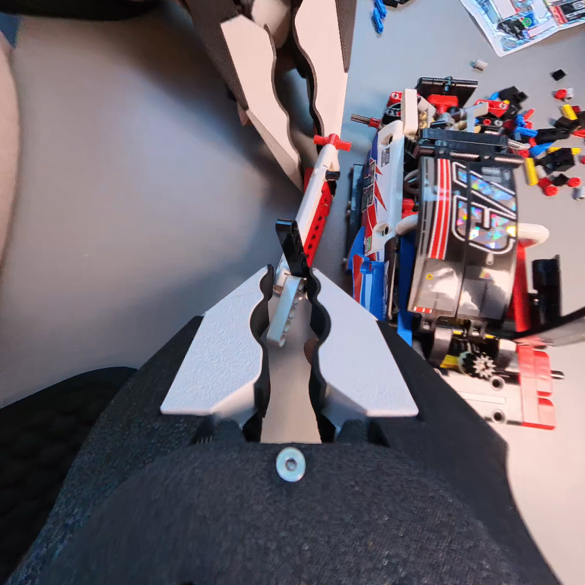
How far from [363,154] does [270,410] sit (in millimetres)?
216

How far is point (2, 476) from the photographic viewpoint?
145 millimetres

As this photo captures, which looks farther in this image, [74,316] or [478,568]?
[74,316]

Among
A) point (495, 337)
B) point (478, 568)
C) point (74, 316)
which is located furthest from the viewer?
point (74, 316)

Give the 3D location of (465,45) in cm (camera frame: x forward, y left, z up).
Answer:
(23.1, -16.3, 23.2)

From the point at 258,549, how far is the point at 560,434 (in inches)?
9.03

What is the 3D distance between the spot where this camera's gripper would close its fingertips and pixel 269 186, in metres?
0.09

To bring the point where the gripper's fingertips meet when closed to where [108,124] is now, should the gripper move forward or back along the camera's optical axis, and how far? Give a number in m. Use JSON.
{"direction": "forward", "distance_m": 0.064}

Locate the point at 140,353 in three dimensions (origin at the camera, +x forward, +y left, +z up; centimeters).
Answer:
(17.9, 11.1, -4.5)

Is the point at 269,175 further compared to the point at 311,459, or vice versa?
the point at 269,175

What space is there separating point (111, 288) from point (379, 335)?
0.651 ft

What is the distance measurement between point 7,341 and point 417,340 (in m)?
0.28

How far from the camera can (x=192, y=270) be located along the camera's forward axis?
19.1 centimetres

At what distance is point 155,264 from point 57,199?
0.10 meters

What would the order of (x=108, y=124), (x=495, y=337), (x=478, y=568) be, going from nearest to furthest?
(x=478, y=568), (x=495, y=337), (x=108, y=124)

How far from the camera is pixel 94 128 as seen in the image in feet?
0.71

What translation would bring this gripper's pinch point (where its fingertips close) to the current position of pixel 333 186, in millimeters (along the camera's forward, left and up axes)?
(22, -29, 61)

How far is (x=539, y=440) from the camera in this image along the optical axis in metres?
0.16

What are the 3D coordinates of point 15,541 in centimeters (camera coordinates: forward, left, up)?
(13.8, 15.6, -14.1)

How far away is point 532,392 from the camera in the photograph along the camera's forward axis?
12.6 cm

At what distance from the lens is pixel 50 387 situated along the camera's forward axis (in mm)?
165

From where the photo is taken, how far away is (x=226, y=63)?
0.15 m

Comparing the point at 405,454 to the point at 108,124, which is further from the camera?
the point at 108,124

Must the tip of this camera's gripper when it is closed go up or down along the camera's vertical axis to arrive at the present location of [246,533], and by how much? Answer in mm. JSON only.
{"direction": "down", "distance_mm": 55}

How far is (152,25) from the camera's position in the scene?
0.778ft

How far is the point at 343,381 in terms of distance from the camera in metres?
0.07

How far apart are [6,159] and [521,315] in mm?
389
